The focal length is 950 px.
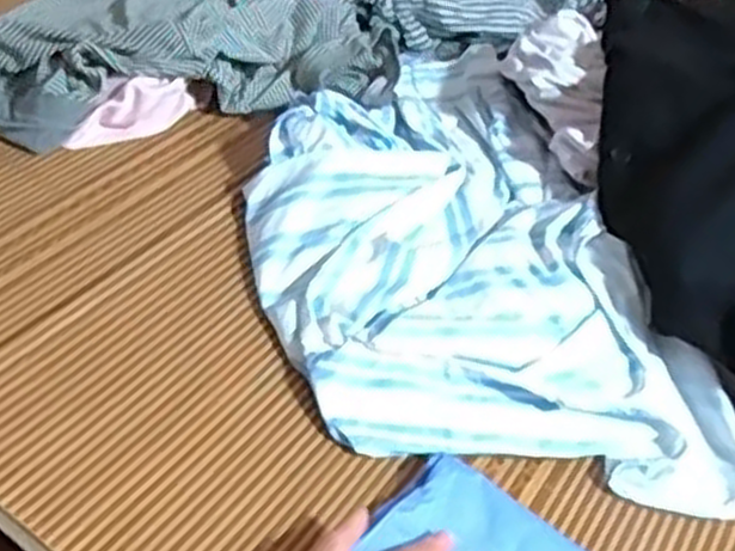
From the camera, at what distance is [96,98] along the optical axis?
72.2 cm

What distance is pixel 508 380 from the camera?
1.971 ft

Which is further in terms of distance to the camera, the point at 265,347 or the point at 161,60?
the point at 161,60

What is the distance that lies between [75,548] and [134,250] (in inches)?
9.00

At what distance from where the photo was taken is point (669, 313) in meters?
0.624

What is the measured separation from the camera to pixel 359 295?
0.624 m

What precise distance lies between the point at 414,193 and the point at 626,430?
0.223m

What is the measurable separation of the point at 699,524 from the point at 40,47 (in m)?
0.592

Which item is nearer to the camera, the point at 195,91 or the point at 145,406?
the point at 145,406

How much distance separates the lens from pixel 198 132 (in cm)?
77.3

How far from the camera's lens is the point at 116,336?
1.956ft

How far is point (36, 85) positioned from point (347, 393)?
0.374 metres

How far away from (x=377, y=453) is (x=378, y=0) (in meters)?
0.487

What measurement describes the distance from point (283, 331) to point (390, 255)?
0.095 m

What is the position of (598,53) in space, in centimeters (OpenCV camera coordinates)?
(19.4, -18.8, 80.3)

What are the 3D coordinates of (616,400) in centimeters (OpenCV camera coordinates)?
(15.4, 7.7, 60.4)

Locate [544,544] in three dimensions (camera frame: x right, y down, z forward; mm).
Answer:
(95, 145, 529)

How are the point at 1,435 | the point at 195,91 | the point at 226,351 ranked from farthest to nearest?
the point at 195,91
the point at 226,351
the point at 1,435

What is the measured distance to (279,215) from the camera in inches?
26.39

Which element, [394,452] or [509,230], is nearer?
[394,452]

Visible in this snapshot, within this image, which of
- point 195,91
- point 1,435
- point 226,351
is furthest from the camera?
point 195,91

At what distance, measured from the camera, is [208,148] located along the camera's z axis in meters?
0.757

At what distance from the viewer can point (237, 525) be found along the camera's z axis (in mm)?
514
